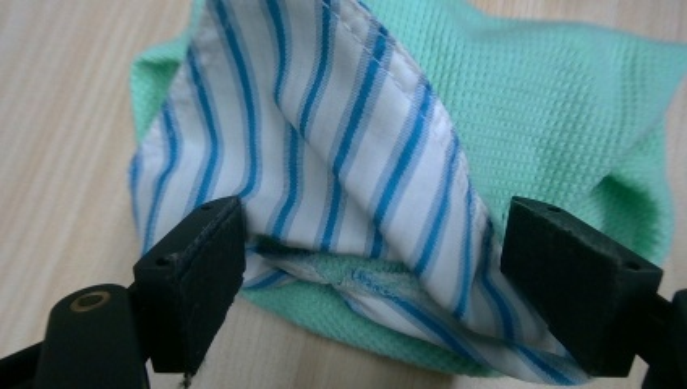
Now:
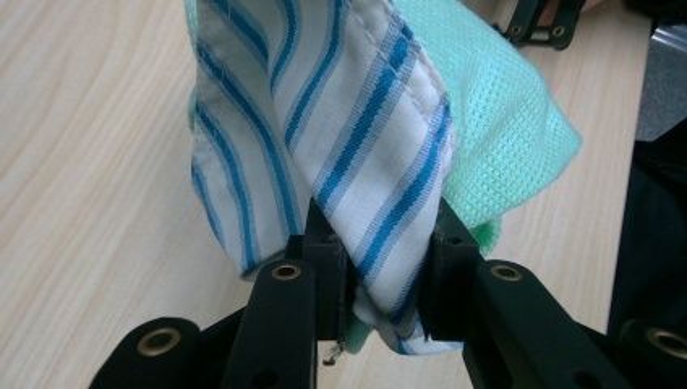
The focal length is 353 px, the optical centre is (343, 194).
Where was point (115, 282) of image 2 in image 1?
hidden
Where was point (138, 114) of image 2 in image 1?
[60, 86]
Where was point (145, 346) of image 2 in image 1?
on the gripper
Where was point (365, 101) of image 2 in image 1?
moved
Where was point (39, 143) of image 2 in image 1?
out of view
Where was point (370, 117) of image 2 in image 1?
moved
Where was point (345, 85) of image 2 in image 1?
moved
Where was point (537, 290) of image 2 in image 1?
on the gripper
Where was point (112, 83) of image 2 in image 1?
[18, 46]
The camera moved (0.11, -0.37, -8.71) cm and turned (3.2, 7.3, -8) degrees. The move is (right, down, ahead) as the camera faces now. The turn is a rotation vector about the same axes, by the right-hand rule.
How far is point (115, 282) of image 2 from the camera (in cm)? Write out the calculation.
Match in image 1: hidden, so can't triangulate
Estimated depth ≈ 19.3 cm
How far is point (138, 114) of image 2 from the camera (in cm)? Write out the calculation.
Match in image 1: (60, 86)
Lens distortion: small
With the camera's turn undone = (60, 86) rotated by (-3.2, -7.3, 8) degrees = (4, 51)
Shift in x = 4 − 138 = -134 px
Pixels from centre = 4 − 343 = -339 px
Depth = (focal length × move right − pixels from centre × move ahead) / shift = (353 × 0.11 − (-339) × (-8.71)) / (-134) = (38.83 − 2952.69) / (-134) = -2913.86 / (-134) = 21.7 cm
